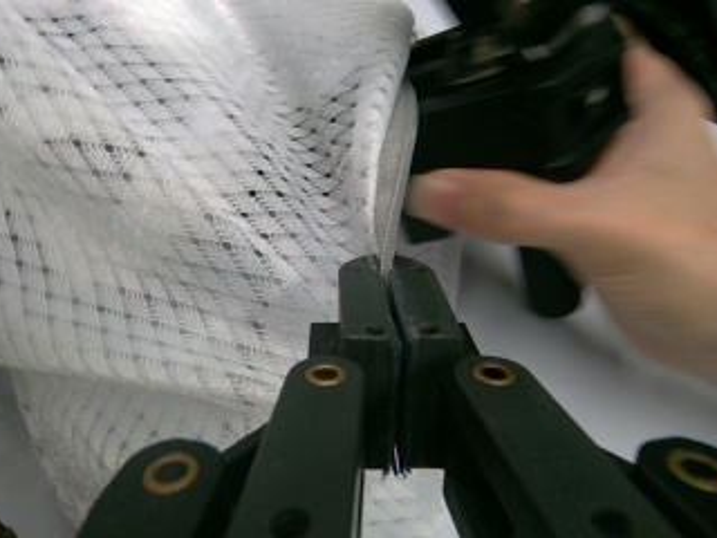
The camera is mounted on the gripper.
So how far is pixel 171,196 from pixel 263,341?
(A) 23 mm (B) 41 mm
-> B
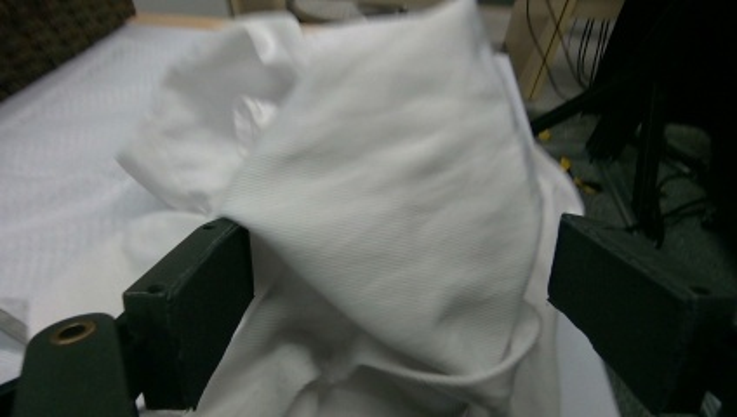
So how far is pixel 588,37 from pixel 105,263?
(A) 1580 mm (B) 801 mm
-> A
